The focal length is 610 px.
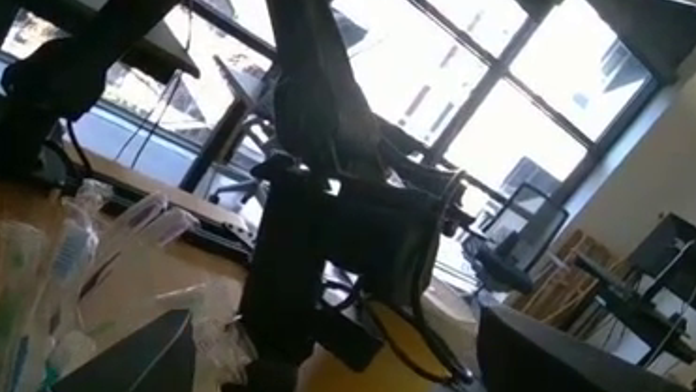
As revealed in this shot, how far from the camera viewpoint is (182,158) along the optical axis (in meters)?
3.277

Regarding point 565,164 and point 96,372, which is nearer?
point 96,372

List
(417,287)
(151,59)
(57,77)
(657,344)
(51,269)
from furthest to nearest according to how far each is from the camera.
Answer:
(657,344) > (151,59) > (57,77) > (417,287) > (51,269)

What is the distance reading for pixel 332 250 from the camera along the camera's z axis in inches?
16.41

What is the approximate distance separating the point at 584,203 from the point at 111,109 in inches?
148.09

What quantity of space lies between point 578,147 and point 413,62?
1.713m

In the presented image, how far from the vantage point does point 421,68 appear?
4277 millimetres

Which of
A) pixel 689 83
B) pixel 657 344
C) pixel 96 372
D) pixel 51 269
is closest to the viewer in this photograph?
pixel 96 372

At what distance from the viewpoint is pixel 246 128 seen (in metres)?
3.211

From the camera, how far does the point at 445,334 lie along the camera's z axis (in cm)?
52.2

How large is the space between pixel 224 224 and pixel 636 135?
15.999ft

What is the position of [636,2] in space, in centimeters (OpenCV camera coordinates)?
(205.2, -137.9, 462.3)

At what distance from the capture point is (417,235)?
401mm

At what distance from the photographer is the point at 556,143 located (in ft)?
16.369

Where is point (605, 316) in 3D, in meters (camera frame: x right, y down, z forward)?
(1.611, 0.764, 3.971)

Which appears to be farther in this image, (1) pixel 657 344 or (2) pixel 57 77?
(1) pixel 657 344

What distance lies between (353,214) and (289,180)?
57mm

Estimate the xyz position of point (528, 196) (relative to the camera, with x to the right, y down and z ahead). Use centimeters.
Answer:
(139.5, 0.6, 493.0)

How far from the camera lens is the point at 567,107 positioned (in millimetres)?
4899

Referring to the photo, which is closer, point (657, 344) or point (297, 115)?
point (297, 115)

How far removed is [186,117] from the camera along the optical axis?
3336 millimetres

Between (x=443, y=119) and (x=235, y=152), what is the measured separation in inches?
68.22

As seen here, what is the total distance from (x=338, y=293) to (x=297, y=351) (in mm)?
54
